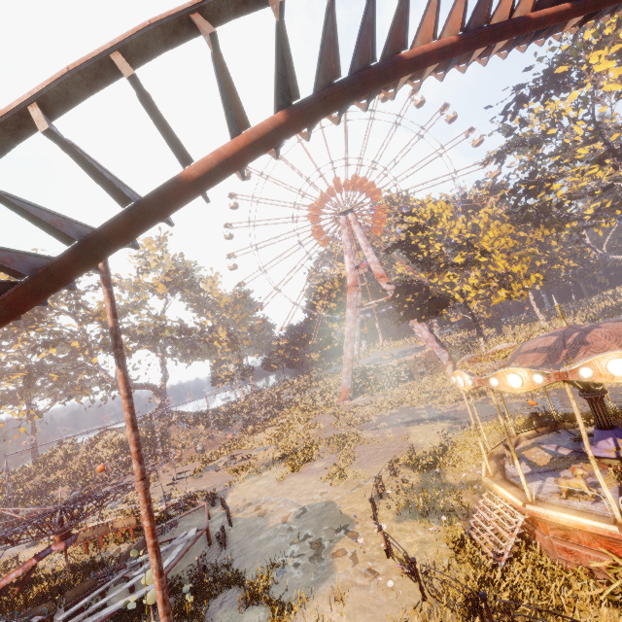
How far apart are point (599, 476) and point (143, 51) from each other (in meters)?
11.5

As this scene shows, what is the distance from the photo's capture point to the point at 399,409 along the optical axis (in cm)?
3183

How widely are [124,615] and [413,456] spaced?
14007 mm

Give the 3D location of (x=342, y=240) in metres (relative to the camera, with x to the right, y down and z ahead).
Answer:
(4.77, -10.65, 47.00)

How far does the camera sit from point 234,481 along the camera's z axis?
21.6 meters

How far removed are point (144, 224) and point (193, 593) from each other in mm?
13358

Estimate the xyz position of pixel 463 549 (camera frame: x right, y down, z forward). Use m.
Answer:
(4.55, 7.14, 9.31)

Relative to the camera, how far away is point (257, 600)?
32.6ft

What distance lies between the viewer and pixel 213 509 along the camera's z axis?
18281 millimetres

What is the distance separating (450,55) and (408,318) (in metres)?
28.9

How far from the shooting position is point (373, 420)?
99.6 feet

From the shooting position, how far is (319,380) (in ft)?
233

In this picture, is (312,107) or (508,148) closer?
(312,107)

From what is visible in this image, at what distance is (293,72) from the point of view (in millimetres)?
4184

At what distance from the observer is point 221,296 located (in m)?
72.6

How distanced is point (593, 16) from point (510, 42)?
3.11 meters

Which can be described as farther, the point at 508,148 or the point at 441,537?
the point at 508,148

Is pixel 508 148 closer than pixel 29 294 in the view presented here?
No

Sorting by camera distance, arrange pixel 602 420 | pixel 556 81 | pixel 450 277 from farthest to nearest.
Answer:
1. pixel 556 81
2. pixel 450 277
3. pixel 602 420

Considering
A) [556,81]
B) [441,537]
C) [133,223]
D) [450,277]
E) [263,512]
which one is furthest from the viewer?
[556,81]

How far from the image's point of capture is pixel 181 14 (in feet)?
10.8

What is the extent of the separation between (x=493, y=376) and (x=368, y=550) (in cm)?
744

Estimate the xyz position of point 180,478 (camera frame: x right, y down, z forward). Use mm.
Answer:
(-11545, 14807, 27469)
